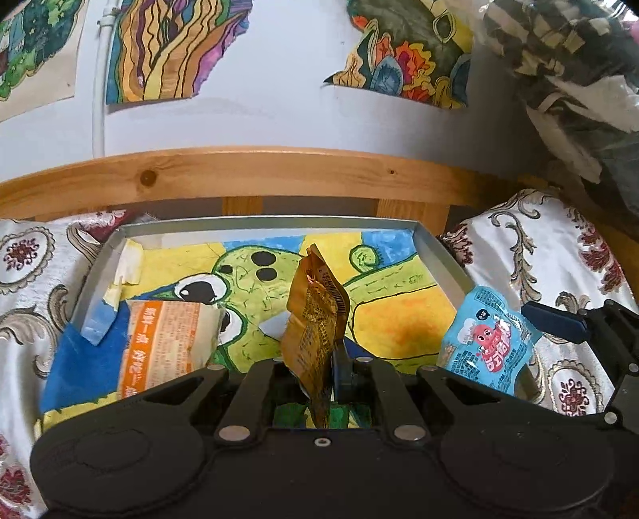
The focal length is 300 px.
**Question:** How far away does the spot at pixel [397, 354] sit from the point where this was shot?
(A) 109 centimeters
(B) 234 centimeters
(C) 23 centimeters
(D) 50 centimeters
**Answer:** C

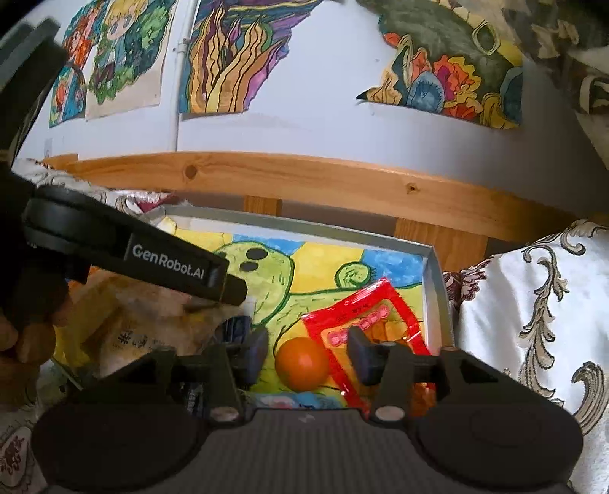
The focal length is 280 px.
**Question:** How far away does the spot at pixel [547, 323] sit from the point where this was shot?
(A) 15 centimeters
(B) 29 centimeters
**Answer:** A

